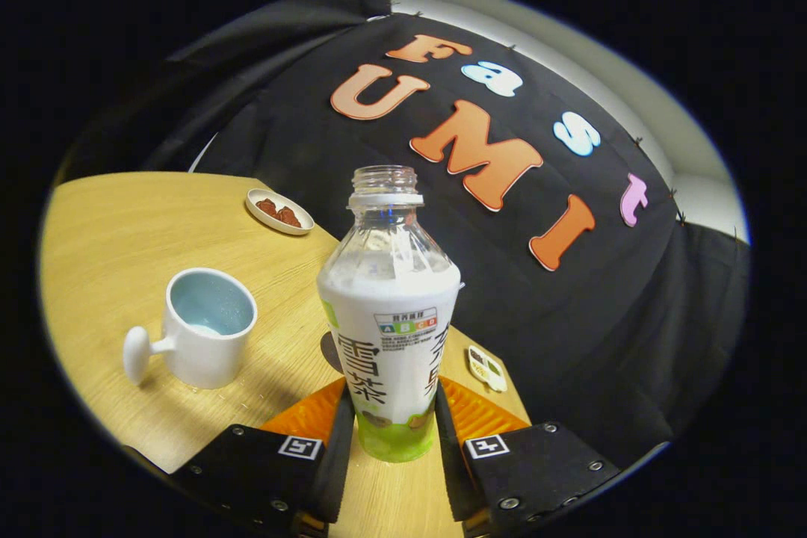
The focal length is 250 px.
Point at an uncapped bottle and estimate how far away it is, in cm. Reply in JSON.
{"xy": [388, 322], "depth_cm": 8.1}
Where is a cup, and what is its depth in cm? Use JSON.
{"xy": [205, 325], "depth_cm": 19.4}
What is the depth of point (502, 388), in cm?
52.6
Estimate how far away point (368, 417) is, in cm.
11.4
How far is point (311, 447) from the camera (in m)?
0.065
